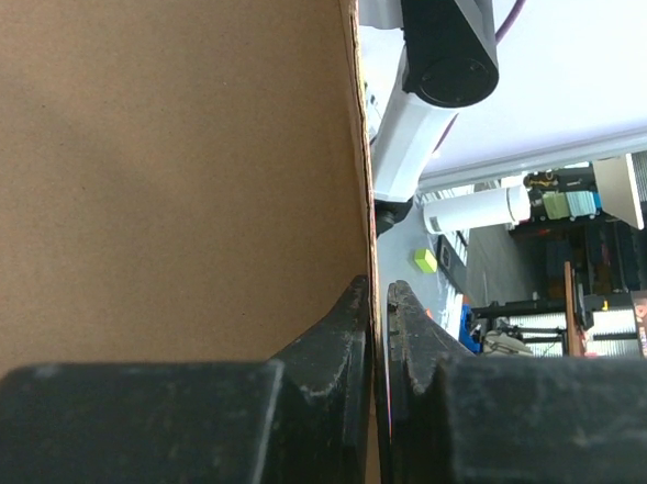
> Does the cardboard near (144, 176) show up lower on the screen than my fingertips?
No
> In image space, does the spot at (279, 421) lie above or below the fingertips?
Below
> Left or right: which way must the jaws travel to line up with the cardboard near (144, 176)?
Left
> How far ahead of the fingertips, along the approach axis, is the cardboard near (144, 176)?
4.5 centimetres
